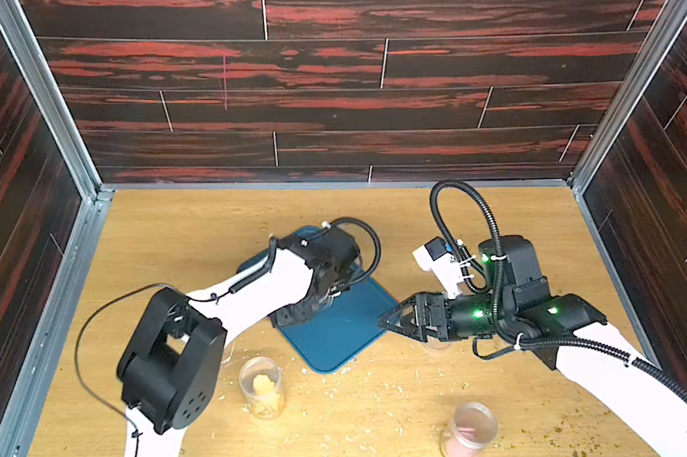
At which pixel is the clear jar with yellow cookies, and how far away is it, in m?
(261, 379), 0.860 m
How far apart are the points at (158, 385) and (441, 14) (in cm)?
77.5
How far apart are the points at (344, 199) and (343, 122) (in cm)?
18.6
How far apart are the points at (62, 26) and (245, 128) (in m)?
0.39
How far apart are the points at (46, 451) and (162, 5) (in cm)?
79.0
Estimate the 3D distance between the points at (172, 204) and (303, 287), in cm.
64.9
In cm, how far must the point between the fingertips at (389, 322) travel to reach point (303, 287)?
18.0
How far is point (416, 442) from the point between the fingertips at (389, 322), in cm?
24.0
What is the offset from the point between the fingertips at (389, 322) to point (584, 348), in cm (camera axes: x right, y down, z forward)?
16.4, -1.5, -24.4
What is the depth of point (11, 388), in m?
0.95
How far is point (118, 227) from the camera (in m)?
1.16
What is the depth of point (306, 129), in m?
1.12
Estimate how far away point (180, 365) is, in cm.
51.5
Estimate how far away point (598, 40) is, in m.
0.97
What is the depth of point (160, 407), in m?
0.52
